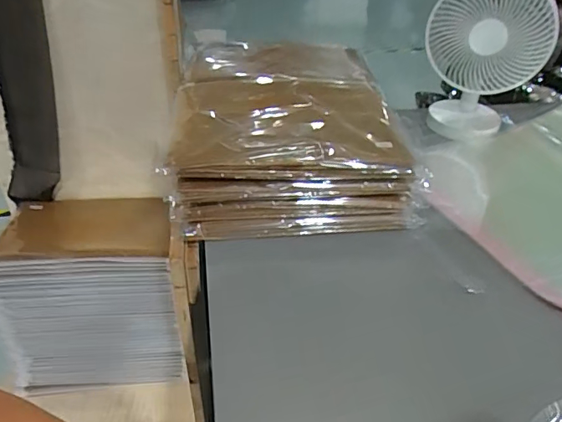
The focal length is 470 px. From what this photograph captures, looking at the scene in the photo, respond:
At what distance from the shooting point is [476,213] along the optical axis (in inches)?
28.02

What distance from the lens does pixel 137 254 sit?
73.8 centimetres

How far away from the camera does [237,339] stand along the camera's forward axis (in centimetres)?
56.3

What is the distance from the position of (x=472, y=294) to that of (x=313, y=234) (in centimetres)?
20.5

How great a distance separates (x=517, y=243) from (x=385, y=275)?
0.479 metres

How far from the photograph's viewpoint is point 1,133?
758mm

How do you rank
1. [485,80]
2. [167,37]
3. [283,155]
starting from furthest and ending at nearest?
[485,80] → [167,37] → [283,155]

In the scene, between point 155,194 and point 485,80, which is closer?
point 485,80

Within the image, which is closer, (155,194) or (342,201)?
(342,201)

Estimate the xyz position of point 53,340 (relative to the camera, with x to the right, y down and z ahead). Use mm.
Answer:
(-383, 218, 792)

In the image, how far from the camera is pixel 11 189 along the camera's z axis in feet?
2.705

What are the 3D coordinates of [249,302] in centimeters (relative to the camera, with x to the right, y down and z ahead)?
(-3.8, 11.1, 57.1)

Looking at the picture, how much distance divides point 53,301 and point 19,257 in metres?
0.086

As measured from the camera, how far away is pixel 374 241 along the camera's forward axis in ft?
2.010

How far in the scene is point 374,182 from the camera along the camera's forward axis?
22.44 inches

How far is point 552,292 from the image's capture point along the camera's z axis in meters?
0.523

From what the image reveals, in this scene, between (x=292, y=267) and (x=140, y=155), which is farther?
(x=140, y=155)

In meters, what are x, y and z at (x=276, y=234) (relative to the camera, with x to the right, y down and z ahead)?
(-0.006, 0.030, 0.612)

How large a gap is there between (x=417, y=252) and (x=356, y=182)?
0.119 m

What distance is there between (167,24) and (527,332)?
61.6 cm

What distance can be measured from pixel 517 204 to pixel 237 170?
0.605 metres

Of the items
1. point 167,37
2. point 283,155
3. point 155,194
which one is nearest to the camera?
point 283,155

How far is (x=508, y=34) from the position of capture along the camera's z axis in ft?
2.368
